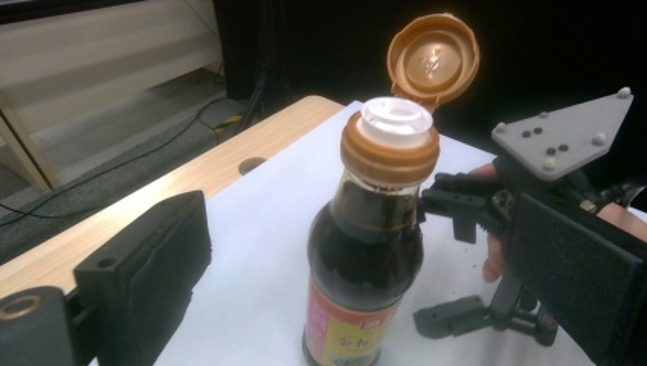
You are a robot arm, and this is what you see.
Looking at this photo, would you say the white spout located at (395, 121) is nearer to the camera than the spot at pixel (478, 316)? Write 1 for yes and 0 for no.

1

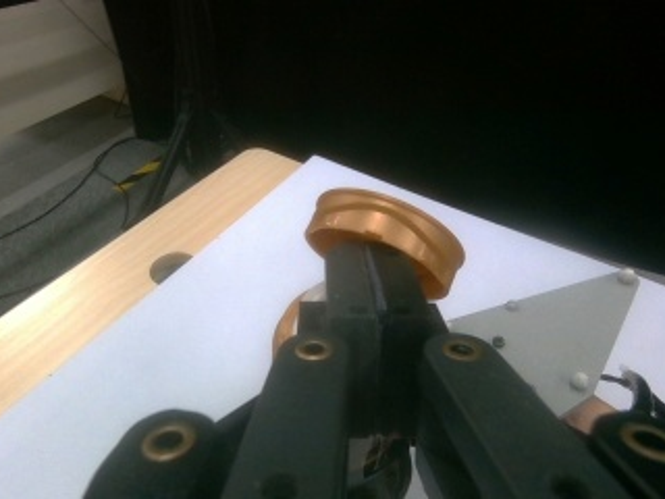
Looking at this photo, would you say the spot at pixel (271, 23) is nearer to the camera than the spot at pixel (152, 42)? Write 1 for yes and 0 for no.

1

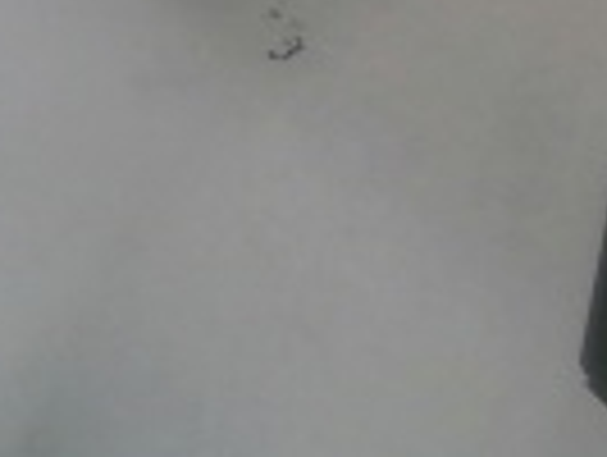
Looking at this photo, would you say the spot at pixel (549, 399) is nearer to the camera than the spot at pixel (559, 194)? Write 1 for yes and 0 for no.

1

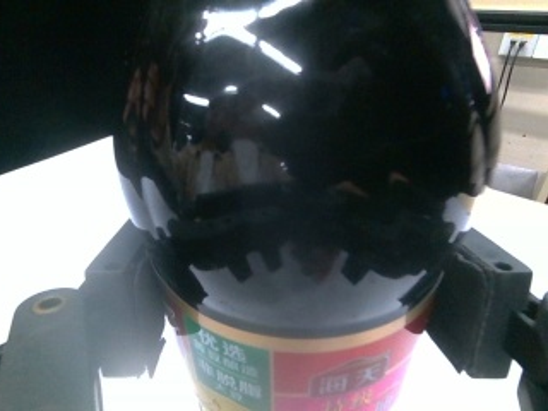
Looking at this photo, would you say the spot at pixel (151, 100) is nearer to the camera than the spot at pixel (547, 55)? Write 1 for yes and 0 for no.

1

